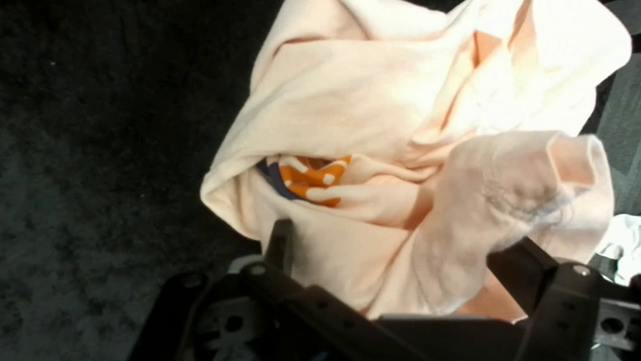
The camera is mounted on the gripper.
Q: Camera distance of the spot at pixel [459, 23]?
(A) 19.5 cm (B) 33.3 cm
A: A
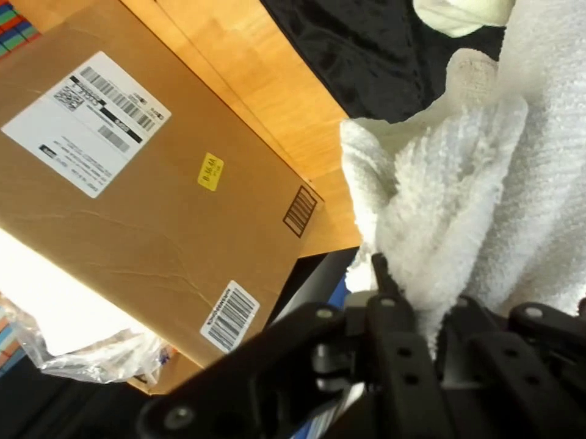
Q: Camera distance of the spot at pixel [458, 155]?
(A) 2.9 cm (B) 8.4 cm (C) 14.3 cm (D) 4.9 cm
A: C
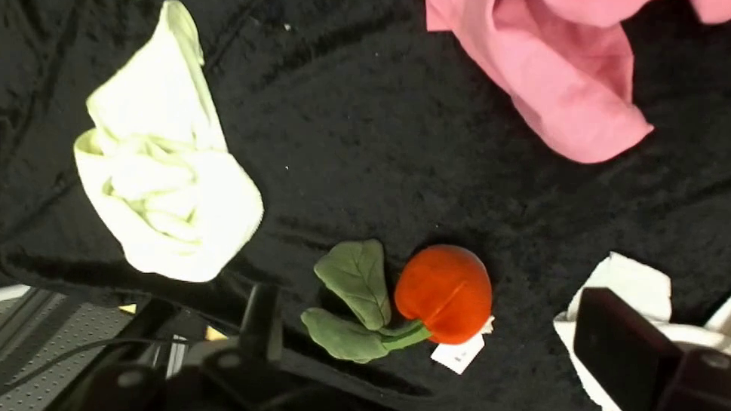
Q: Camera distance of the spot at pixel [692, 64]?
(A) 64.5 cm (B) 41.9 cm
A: B
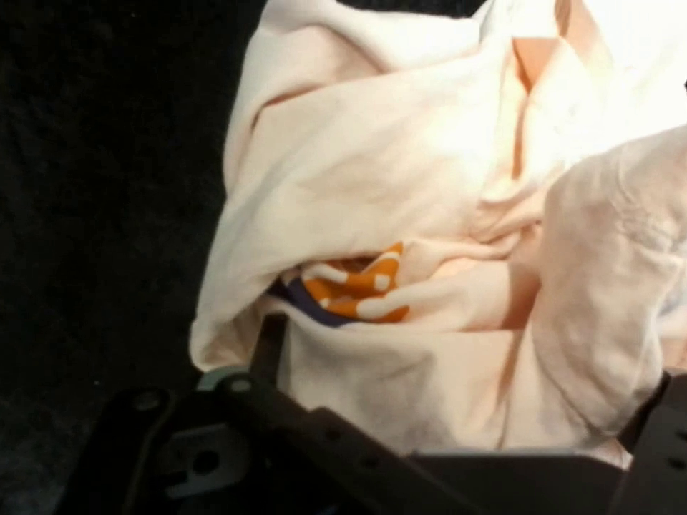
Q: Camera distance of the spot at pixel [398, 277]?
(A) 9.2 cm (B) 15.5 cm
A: B
